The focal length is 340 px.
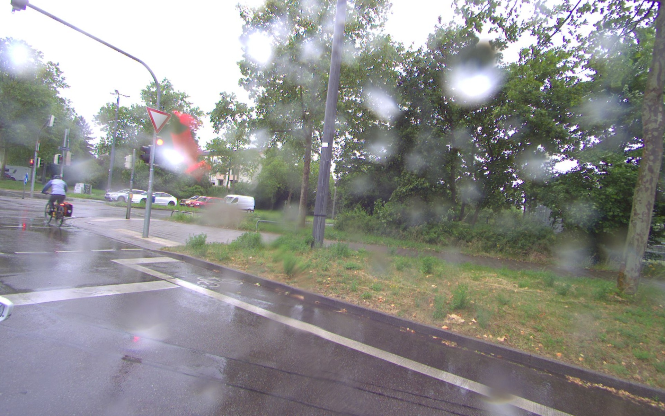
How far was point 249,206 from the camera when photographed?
159ft

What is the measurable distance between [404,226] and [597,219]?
7884 millimetres

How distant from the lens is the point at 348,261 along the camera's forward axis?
8.60 meters

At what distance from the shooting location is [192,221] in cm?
1738

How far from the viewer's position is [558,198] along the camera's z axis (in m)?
13.5

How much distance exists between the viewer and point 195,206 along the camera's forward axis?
120 ft

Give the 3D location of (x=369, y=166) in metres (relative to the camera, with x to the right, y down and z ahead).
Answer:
(3.60, -4.94, 34.50)

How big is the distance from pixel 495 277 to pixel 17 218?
51.2ft

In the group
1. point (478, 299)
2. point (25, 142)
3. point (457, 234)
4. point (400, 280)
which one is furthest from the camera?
point (25, 142)

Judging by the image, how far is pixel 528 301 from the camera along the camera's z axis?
248 inches

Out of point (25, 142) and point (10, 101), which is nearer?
point (10, 101)

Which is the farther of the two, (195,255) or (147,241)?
(147,241)

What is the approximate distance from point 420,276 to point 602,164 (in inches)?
488

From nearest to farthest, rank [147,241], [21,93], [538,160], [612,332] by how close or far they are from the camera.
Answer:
[612,332], [147,241], [538,160], [21,93]

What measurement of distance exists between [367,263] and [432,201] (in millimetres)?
10196

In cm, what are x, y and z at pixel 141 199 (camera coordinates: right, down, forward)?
(-1760, -158, 3119)

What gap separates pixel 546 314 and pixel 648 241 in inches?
105

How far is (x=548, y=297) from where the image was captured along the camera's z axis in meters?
6.59

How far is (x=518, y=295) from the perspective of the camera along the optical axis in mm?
6652

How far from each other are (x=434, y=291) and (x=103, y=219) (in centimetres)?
1544

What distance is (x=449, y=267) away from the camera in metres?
8.80

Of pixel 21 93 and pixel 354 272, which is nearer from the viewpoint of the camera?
pixel 354 272

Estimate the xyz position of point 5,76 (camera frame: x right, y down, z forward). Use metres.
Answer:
(-39.34, -16.21, 40.93)
